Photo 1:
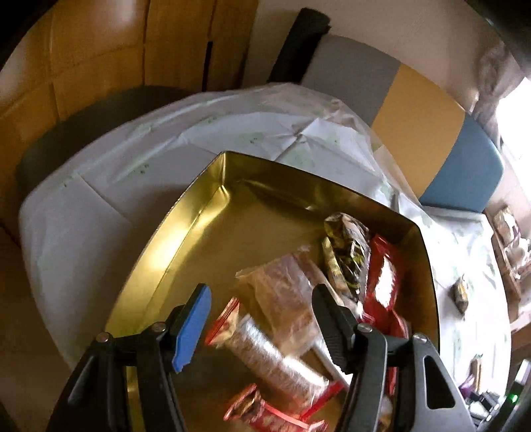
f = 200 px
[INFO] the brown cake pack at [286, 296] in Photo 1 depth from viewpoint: 150 millimetres
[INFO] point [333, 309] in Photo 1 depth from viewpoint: 85 millimetres
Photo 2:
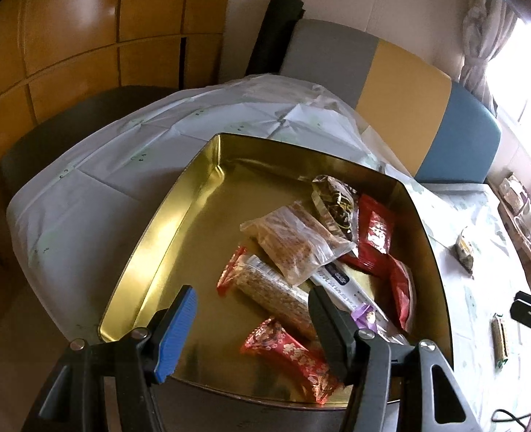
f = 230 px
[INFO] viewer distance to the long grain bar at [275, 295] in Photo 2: 165 millimetres
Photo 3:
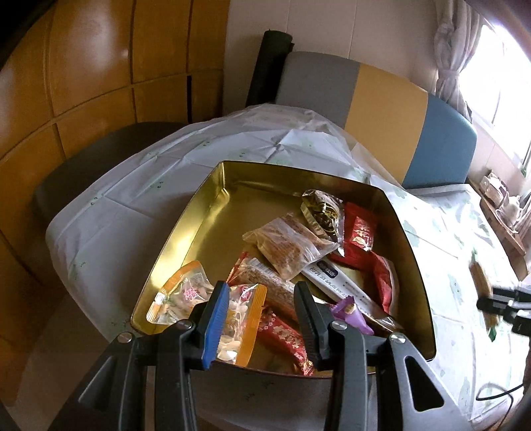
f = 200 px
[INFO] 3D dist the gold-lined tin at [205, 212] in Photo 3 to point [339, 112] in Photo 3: 858 millimetres
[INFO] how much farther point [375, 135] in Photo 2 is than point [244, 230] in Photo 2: 586 millimetres
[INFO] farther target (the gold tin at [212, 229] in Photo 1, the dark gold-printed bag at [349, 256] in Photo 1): The gold tin
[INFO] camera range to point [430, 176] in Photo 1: 642 millimetres
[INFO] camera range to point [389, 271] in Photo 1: 195 millimetres
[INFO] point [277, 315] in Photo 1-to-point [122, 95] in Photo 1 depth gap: 319 millimetres
